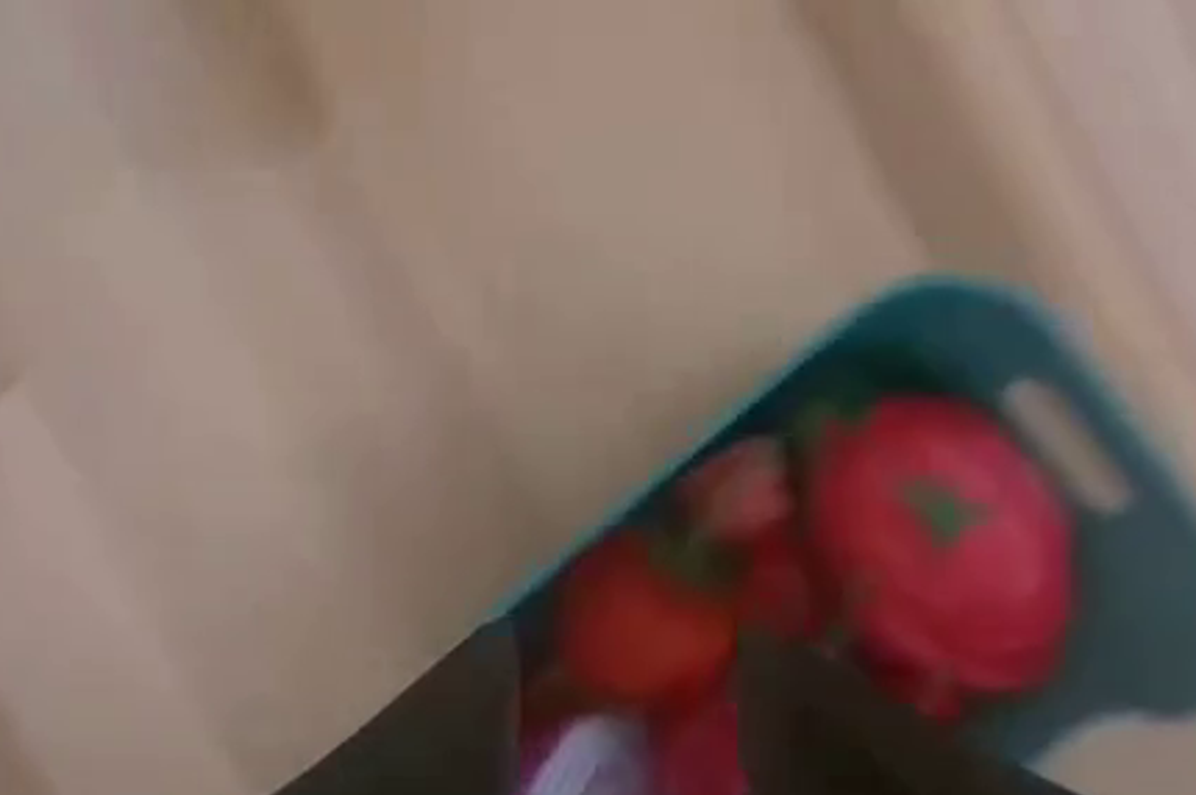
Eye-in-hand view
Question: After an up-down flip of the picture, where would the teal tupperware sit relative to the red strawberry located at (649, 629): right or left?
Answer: Right

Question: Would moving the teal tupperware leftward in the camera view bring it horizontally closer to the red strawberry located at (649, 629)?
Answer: Yes

